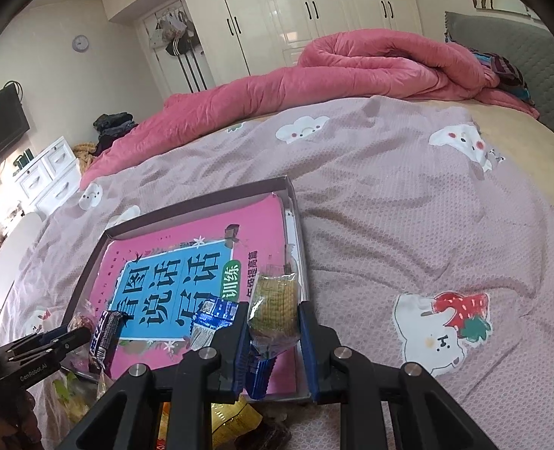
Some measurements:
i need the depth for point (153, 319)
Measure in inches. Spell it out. eight inches
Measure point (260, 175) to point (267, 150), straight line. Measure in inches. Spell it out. three inches
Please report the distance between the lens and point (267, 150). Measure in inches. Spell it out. fourteen inches
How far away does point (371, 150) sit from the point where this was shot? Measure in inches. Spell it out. eleven inches
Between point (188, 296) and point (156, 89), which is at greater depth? point (156, 89)
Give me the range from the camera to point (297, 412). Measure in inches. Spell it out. four inches
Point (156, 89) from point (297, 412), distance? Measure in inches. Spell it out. one hundred forty-four inches
